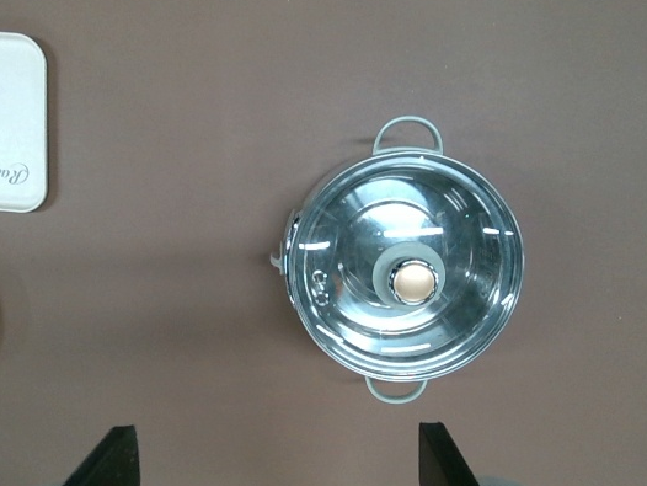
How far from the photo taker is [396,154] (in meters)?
0.486

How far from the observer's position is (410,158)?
0.490 m

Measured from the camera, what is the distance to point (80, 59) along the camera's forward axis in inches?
23.37

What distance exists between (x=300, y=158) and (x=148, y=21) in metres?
0.251

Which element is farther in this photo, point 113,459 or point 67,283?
point 67,283

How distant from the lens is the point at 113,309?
63.5 centimetres

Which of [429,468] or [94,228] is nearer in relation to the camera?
[429,468]

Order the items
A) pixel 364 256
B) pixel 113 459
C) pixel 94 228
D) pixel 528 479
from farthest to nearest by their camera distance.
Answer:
pixel 528 479
pixel 94 228
pixel 364 256
pixel 113 459

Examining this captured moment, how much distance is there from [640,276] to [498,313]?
25.1 centimetres

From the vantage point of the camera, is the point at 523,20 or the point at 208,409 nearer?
the point at 523,20

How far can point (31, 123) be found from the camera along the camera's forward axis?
0.600 metres

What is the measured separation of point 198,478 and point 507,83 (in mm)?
675

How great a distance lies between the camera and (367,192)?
0.573m

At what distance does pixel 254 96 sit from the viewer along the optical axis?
599 mm

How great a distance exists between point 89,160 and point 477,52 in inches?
20.00

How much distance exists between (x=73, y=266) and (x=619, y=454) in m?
0.794

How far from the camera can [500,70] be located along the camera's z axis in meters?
0.594

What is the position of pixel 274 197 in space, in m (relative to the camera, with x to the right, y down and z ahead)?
(-0.063, -0.058, 0.615)

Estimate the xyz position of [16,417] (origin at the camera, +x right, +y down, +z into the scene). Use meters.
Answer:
(-0.440, 0.250, 0.656)

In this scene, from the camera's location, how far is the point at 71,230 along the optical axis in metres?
0.621

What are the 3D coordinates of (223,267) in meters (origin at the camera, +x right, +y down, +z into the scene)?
(-0.133, 0.033, 0.627)

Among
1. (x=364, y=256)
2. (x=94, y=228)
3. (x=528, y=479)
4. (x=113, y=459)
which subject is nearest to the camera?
(x=113, y=459)

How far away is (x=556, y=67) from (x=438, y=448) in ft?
1.951
